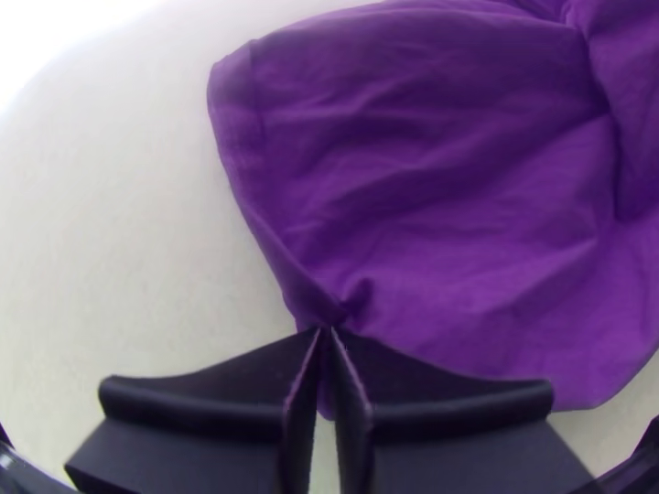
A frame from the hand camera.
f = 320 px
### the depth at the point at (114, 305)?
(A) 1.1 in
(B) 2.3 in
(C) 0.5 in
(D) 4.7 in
(D)

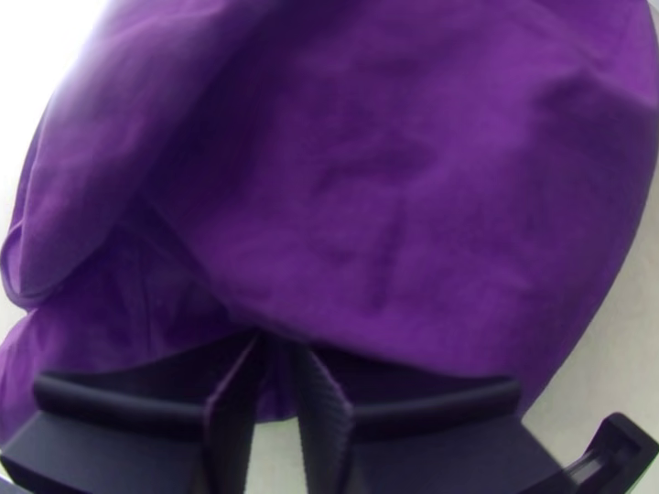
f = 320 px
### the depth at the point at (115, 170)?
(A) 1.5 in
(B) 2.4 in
(B)

